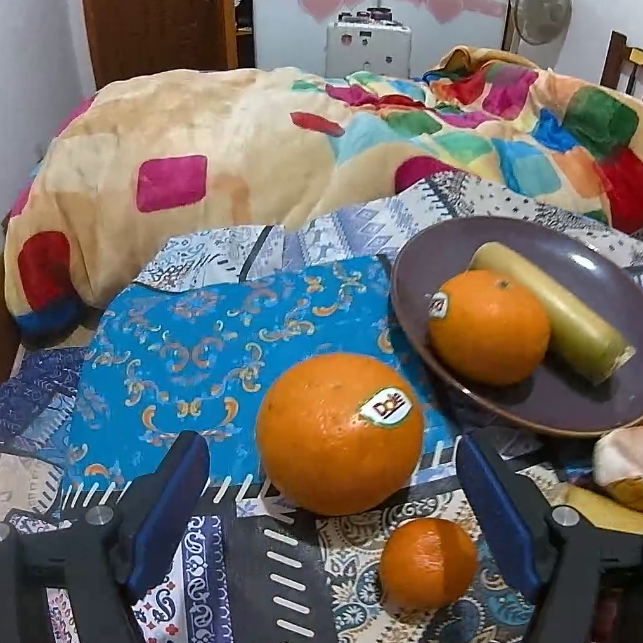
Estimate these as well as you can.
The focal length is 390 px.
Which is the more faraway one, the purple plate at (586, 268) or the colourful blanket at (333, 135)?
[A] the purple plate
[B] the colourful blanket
B
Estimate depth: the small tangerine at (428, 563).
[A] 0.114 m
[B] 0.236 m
A
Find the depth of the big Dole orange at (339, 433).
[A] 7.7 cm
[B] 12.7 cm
B
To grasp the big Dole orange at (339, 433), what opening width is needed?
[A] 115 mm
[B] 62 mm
B
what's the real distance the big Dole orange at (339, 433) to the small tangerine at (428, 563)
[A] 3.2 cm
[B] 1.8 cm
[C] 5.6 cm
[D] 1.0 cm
C
